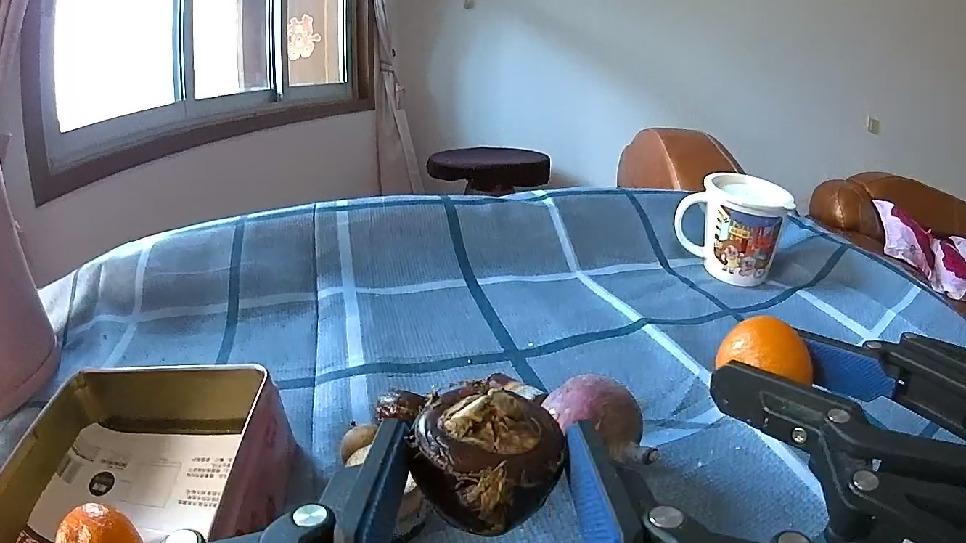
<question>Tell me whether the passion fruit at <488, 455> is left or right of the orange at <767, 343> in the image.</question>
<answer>left</answer>
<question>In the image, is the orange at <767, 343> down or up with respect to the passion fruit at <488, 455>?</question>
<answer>up</answer>
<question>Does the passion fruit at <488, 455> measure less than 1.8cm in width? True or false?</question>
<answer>False</answer>
